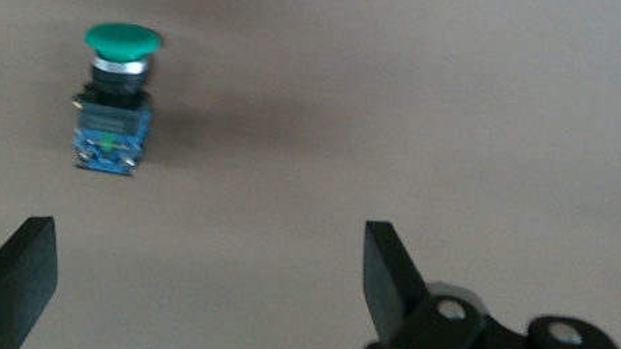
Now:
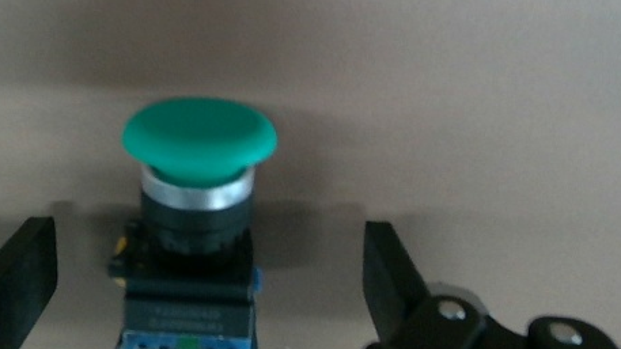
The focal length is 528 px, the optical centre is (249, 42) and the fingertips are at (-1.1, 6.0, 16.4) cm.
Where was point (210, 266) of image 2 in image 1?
[121, 100]
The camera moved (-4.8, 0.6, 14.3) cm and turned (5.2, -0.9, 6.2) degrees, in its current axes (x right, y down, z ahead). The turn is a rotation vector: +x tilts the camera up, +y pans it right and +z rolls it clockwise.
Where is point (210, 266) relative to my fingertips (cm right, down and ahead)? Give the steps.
In image 1: (121, 100)
Lens distortion: small
With the camera's turn undone = (121, 100) rotated by (-5.2, 0.9, -6.2) degrees = (138, 162)
Shift in y = 162 - 266 = -104 px
Pixels from centre = 162 - 42 = 120 px
Depth = (focal length × move down - pixels from centre × move ahead) / shift = (528 × 0.6 - 120 × 14.3) / (-104) = (316.8 - 1716) / (-104) = -1399.2 / (-104) = 13.5 cm
Right of the camera = (x - centre x) × depth / focal length = (210 - 249) × 13.5 / 528 = -1.0 cm
Down from the camera = (y - centre y) × depth / focal length = (266 - 42) × 13.5 / 528 = 5.7 cm
Offset = (right, down, depth) - fingertips = (-1.0, 5.7, 13.5) - (-1.1, 6.0, 16.4) = (0.1, -0.3, -2.9) cm
Between the fingers? maybe
